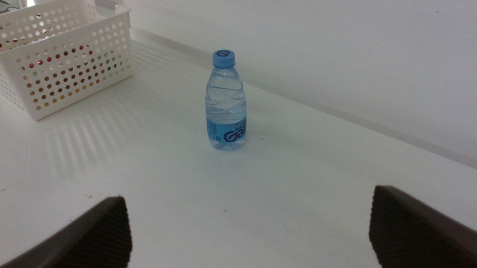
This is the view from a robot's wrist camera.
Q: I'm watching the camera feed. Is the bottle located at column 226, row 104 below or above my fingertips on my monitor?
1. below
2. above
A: 2.
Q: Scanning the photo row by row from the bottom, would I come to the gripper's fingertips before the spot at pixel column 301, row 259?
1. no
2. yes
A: 1.
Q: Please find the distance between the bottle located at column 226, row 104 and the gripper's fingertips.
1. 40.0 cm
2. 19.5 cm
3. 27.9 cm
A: 1.
